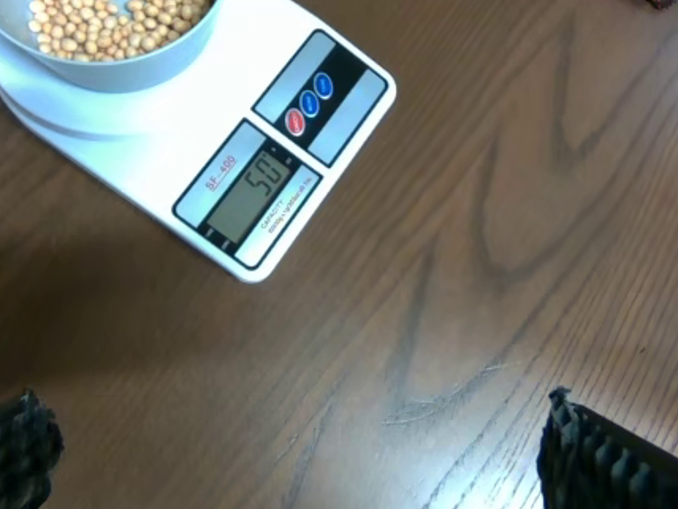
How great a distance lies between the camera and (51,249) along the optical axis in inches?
10.58

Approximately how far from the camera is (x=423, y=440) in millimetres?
284

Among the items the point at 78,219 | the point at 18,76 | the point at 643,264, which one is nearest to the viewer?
the point at 18,76

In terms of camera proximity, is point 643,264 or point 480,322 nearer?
point 480,322

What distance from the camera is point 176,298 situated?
0.275 meters

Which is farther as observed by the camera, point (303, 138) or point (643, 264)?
point (643, 264)

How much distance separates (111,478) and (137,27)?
8.90 inches

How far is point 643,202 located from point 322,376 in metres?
0.236

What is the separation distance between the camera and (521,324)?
30.8 centimetres

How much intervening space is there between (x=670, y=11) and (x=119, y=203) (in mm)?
402

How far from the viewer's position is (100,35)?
246 mm

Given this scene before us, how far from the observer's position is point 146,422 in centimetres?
25.9

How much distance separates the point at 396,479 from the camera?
277 millimetres

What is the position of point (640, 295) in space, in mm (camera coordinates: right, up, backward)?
(184, -25, -326)

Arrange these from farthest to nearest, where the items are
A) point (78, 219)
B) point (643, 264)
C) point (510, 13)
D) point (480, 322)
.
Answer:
1. point (510, 13)
2. point (643, 264)
3. point (480, 322)
4. point (78, 219)

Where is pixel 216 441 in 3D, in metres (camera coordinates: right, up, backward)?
(-0.064, -0.097, -0.264)

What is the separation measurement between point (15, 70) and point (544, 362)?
323 mm

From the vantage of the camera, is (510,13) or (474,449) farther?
(510,13)

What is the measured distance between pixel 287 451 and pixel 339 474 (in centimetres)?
3.0

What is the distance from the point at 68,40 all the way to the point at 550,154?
287 millimetres

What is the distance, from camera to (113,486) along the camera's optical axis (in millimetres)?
250

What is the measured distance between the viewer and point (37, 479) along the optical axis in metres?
0.090

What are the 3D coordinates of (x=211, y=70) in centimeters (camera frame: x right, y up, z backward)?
(-7.0, 10.1, -27.7)
